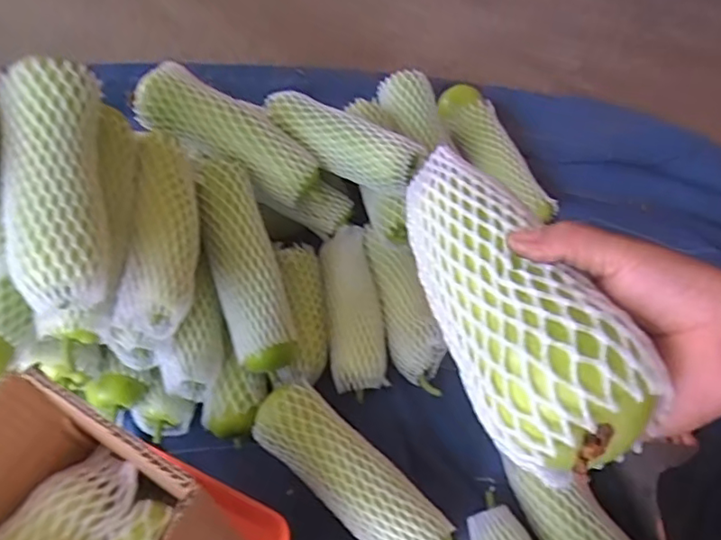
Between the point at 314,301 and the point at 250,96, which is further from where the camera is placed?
the point at 250,96

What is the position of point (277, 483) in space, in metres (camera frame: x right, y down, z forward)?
(-0.096, 0.246, 0.680)

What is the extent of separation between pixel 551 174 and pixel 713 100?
0.308 metres

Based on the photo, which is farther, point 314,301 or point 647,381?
point 314,301

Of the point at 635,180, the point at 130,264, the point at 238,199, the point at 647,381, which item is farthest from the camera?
the point at 635,180

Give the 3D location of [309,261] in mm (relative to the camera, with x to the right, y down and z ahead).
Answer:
(-67, -11, 774)

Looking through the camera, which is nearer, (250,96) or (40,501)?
(40,501)

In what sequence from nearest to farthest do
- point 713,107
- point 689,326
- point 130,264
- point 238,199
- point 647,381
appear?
point 647,381
point 689,326
point 130,264
point 238,199
point 713,107

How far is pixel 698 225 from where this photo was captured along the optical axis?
0.799 meters

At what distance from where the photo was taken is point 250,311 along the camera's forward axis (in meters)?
0.663

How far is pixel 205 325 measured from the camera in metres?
0.668

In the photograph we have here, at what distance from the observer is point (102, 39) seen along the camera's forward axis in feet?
3.617

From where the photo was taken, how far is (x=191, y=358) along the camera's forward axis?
643mm

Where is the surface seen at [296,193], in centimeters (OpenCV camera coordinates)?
(-7.9, -9.5, 73.8)

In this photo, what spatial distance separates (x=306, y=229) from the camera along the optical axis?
820 mm

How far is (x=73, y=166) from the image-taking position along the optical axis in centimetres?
52.8

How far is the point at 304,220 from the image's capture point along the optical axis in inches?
31.36

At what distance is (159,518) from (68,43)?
0.980 metres

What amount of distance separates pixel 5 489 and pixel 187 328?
0.883ft

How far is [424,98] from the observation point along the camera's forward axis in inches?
32.84

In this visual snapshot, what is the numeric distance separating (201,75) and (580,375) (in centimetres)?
97.4

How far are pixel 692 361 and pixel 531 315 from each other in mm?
75

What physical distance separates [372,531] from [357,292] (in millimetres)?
292
